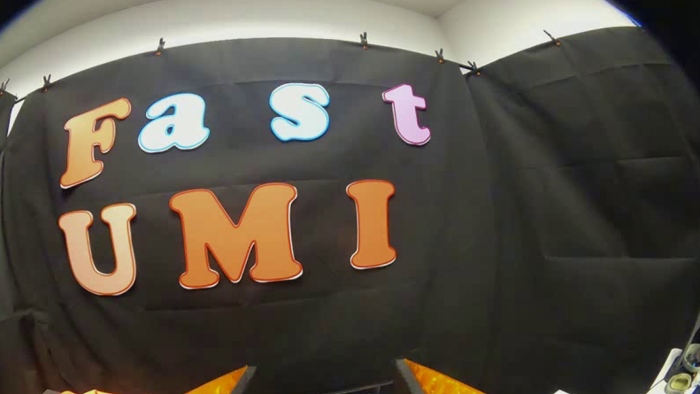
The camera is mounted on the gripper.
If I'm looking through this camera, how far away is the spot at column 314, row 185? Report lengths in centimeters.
Depth: 87.8 cm.

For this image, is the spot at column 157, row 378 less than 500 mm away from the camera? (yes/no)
No

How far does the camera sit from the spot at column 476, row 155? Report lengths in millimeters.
Approximately 1163 mm.

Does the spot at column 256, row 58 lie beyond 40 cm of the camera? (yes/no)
Yes

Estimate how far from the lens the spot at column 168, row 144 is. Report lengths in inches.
It's about 30.1 in away.

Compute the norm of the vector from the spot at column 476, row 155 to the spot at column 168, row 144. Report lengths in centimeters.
Somewhere around 115.7 cm.

